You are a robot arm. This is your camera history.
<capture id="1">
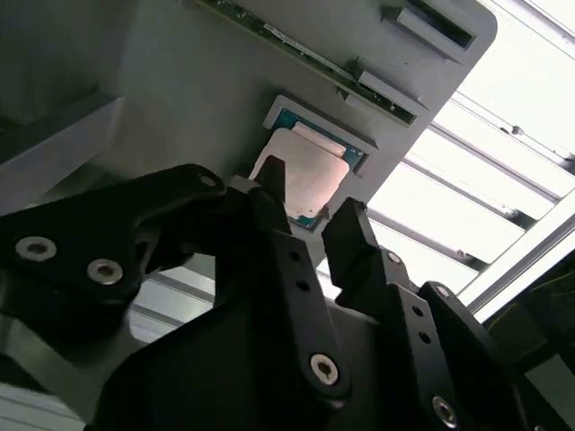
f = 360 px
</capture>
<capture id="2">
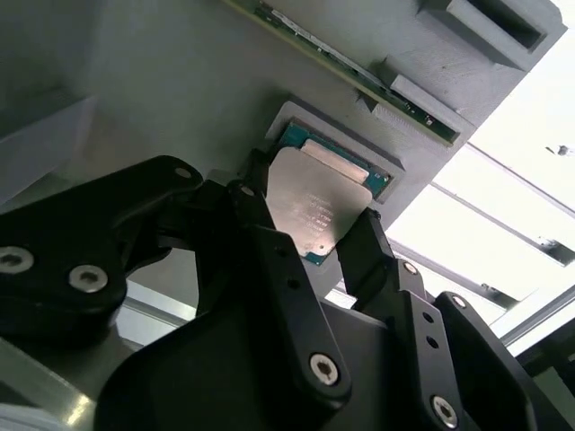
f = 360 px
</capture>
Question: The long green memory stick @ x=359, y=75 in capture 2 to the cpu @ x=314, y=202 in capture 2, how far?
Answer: Approx. 5.0 cm.

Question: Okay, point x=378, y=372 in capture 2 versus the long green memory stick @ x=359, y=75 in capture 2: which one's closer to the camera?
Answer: Point x=378, y=372 in capture 2.

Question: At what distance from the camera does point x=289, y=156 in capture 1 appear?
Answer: Approx. 17.8 cm.

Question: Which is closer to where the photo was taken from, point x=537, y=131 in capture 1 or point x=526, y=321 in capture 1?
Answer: Point x=537, y=131 in capture 1.

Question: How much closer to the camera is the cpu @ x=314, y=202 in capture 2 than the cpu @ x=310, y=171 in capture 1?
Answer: 3.8 cm.

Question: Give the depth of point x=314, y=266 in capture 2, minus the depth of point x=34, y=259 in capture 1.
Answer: 12.0 cm.

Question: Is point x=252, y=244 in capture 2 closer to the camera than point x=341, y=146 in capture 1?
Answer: Yes.

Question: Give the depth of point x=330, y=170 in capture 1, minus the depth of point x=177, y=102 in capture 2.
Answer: 3.5 cm.

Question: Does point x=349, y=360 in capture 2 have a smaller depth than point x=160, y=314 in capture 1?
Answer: Yes.

